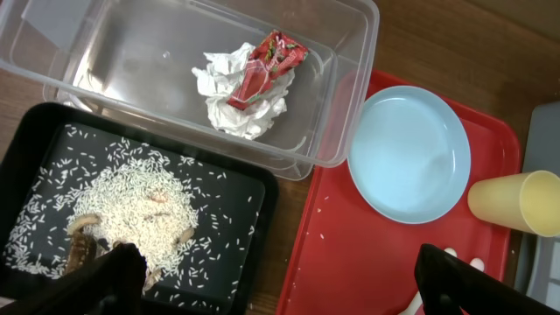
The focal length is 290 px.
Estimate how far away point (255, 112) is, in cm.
31.2
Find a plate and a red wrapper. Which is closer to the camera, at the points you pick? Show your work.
Plate: at (409, 157), depth ~ 39.4 cm
Red wrapper: at (278, 53), depth ~ 35.3 cm
Comparison: 35.3 < 39.4
Closer to the camera: red wrapper
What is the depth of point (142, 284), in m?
0.095
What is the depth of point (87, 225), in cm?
30.7
